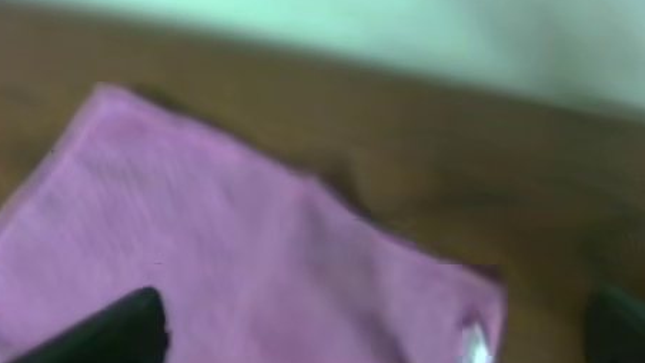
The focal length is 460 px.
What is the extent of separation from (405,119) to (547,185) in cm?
9.8

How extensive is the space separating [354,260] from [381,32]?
5.57 inches

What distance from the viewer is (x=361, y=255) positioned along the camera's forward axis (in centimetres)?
26.6

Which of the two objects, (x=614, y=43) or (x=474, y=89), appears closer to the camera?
(x=614, y=43)

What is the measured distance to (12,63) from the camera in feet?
1.036

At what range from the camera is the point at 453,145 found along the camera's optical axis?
0.945 ft

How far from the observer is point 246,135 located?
0.295 metres

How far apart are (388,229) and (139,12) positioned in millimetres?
227

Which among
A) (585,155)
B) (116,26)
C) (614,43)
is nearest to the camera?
(614,43)

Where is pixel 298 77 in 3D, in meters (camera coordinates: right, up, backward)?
(-0.015, 0.069, -0.308)

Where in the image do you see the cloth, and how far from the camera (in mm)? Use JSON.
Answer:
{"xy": [200, 270], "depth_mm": 267}

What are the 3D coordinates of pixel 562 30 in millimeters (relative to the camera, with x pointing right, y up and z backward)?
(139, 87, -251)

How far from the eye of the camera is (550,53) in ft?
0.877

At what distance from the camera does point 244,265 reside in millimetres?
267

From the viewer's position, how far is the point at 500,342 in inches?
9.76

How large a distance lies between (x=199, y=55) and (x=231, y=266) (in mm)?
145

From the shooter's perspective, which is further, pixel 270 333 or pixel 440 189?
pixel 440 189

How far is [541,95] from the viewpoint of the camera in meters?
0.302
